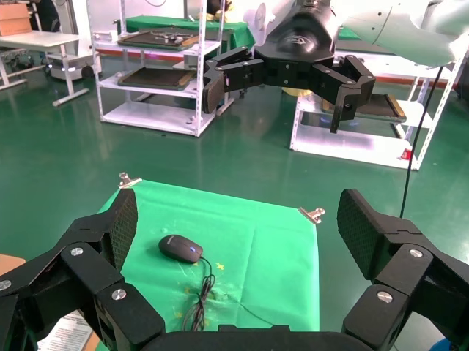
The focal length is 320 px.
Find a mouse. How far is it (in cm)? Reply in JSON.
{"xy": [176, 246], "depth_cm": 71.1}
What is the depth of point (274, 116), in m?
3.174
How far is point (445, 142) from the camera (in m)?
2.733
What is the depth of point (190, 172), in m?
2.298
